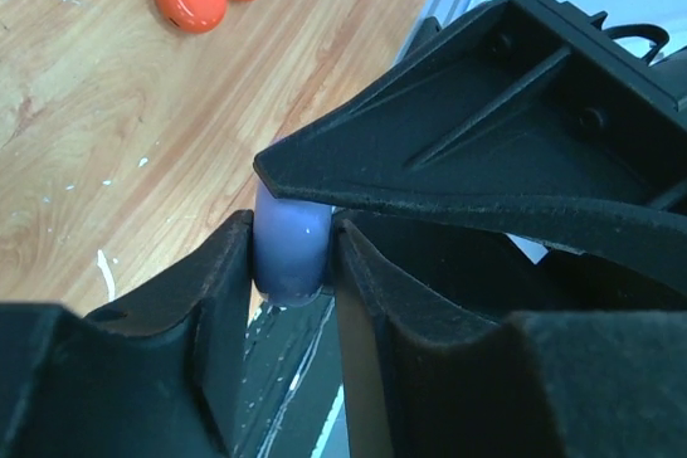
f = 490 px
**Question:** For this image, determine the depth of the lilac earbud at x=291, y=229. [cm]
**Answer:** 12.0 cm

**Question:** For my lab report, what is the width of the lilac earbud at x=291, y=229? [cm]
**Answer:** 1.9 cm

